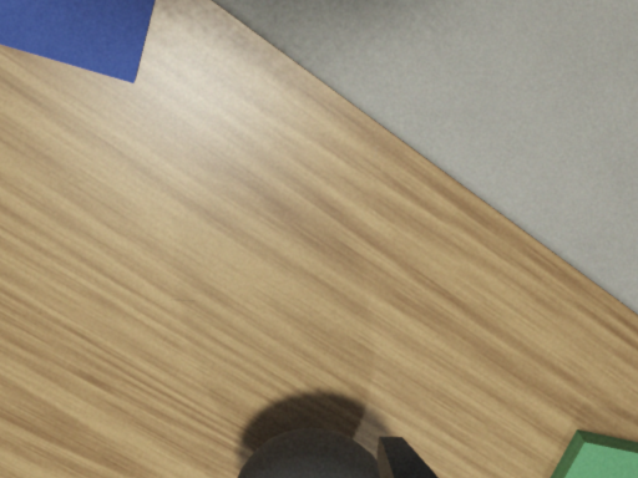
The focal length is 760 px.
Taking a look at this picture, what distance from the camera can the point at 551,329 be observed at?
0.318 m

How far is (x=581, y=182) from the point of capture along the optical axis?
292 millimetres

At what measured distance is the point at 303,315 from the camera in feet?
1.000

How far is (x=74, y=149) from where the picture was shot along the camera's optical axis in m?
0.266

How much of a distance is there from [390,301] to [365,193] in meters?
0.048

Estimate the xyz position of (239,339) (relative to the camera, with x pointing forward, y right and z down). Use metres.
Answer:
(0.307, -0.032, 0.041)

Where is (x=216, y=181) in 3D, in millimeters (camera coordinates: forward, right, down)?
(277, -38, -21)

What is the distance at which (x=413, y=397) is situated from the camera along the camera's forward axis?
32.7 cm

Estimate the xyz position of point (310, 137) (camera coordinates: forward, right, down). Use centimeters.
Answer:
(27.3, -0.3, -3.6)

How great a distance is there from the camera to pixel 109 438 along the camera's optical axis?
32.3 cm

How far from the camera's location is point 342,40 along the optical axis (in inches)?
10.25

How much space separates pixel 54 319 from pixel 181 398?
2.49 inches

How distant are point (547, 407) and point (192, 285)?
162 millimetres

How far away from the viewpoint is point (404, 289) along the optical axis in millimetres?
304

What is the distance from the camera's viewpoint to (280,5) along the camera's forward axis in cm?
25.3
